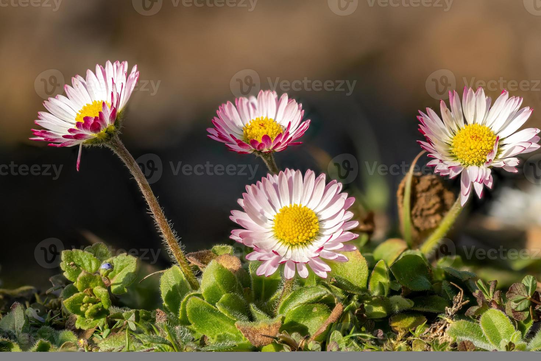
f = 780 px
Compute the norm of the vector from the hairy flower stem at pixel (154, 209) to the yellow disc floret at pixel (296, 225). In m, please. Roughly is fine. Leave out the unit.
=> 0.03
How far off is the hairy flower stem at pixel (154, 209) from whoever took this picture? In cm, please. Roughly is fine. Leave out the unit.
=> 15
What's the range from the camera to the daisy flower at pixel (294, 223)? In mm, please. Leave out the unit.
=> 143
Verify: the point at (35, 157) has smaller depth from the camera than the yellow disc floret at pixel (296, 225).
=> Nope
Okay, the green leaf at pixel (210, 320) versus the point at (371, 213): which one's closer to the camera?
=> green leaf at pixel (210, 320)
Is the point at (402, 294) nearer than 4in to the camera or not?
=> Nope
